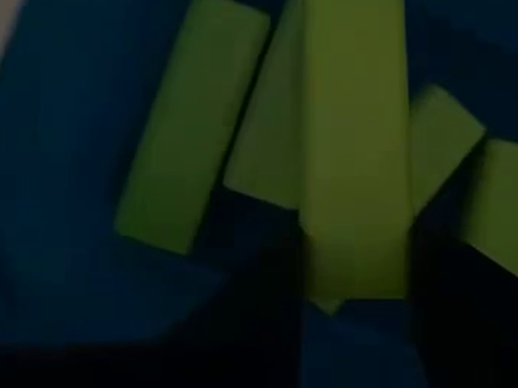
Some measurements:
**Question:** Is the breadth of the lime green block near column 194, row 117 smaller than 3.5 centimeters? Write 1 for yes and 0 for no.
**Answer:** 1

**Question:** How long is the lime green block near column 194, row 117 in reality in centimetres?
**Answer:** Estimated 7.2 centimeters.

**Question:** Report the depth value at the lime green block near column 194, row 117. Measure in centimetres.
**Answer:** It's roughly 13.6 centimeters from the lens.

